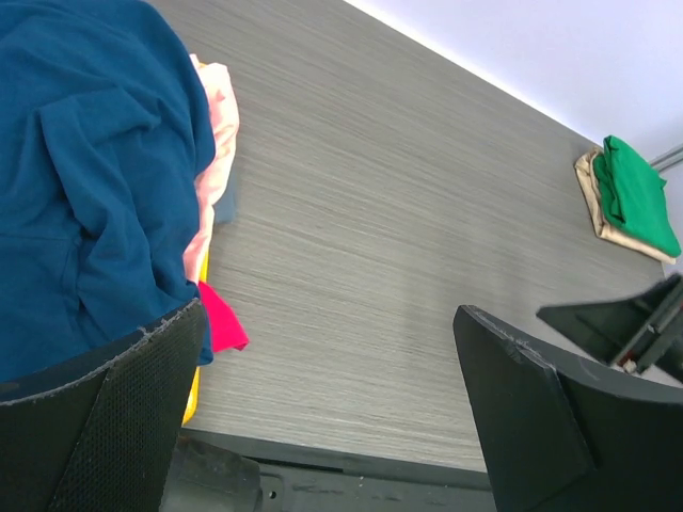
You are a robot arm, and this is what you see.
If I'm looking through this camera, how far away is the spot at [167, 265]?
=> 28 centimetres
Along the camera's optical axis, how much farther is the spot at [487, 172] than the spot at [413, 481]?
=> 26 centimetres
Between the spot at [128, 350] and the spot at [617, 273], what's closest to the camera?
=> the spot at [128, 350]
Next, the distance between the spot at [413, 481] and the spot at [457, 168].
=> 46 centimetres
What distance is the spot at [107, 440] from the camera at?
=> 8 centimetres
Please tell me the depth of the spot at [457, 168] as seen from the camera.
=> 68 centimetres
